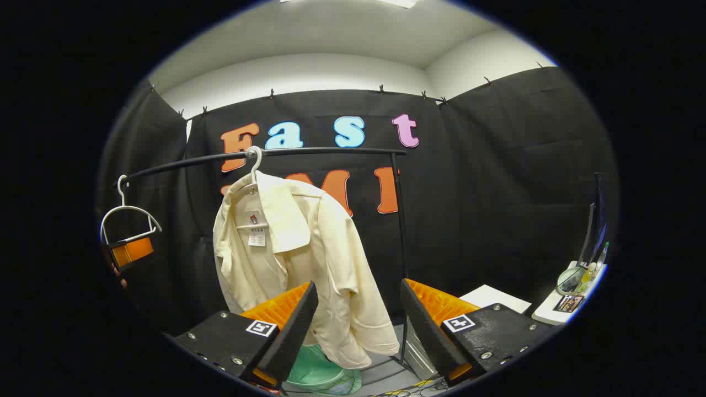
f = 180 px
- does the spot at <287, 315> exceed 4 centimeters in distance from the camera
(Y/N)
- Y
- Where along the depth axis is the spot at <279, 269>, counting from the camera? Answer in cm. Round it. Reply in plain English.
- Its depth is about 31 centimeters.
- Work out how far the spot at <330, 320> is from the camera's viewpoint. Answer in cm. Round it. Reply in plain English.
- It's about 34 centimeters away.
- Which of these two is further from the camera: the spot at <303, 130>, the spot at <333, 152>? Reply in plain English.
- That would be the spot at <303, 130>.
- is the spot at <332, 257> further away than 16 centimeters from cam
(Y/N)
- Y
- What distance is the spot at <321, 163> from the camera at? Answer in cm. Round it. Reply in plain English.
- 105 centimeters, roughly.
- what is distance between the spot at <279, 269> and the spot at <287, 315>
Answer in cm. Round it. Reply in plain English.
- Roughly 27 centimeters.
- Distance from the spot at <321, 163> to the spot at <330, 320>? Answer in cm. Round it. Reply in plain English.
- ~94 centimeters
